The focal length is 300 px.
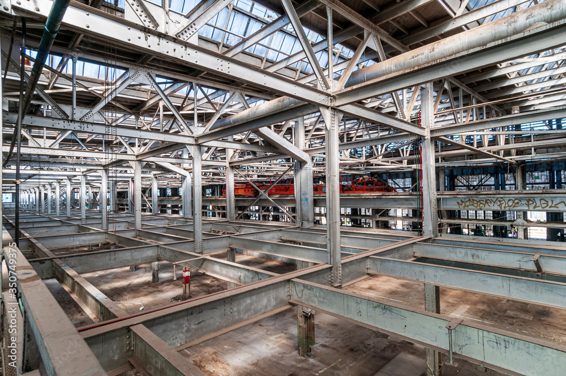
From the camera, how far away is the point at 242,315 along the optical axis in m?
4.33

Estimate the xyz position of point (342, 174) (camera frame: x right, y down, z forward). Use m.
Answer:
(5.37, -1.20, 26.72)

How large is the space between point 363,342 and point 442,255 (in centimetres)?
280

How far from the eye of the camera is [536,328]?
703 cm

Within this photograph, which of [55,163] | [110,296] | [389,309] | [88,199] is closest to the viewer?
[389,309]

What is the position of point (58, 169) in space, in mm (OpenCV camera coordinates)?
(-14394, -1180, 19047)

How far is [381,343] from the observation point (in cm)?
676

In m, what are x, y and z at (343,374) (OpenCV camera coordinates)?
(1.13, 3.48, 5.54)

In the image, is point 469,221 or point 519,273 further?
point 469,221

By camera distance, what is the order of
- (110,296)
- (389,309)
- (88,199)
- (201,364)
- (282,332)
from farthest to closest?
(88,199) → (110,296) → (282,332) → (201,364) → (389,309)

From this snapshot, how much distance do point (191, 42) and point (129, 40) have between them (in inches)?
30.2

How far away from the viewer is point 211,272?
6785 millimetres

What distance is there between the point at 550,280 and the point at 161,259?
31.2ft

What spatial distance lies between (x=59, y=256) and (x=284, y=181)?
27298 mm

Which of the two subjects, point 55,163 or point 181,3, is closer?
point 181,3

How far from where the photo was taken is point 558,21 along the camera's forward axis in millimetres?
3402

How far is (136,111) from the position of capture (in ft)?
37.4

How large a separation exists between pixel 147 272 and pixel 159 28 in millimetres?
11439

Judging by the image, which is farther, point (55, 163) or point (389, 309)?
point (55, 163)

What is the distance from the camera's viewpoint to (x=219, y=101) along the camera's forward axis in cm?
1222

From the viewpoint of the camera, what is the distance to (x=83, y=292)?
4.88 m

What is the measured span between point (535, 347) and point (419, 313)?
106cm

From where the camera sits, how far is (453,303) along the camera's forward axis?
8.70 m
